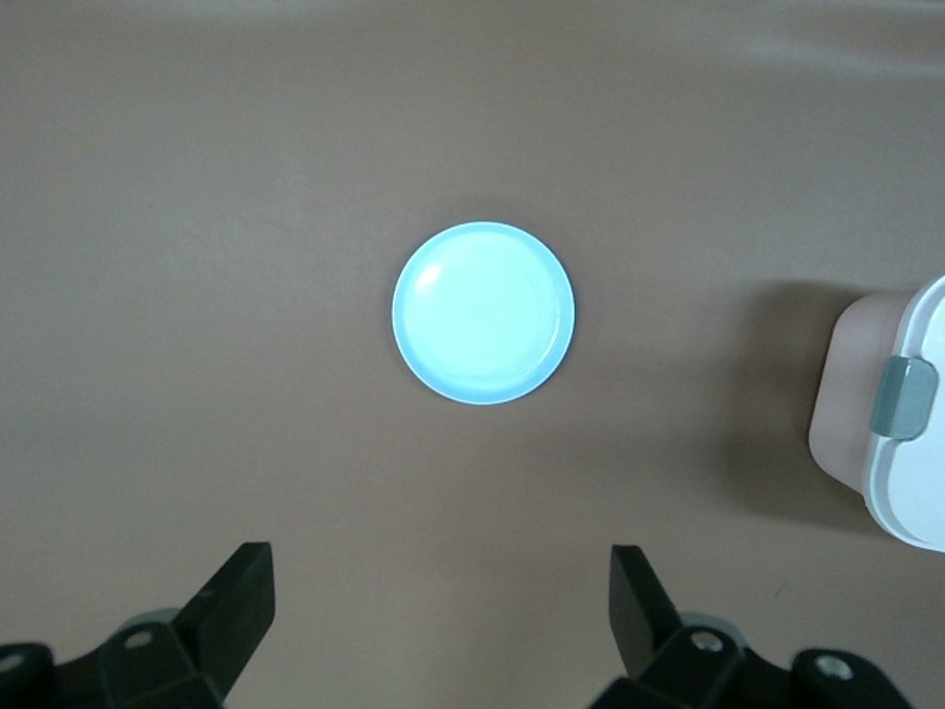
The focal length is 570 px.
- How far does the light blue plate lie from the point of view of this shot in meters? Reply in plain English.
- Its depth is about 0.597 meters.
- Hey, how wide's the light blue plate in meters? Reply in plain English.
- Close to 0.187 meters.
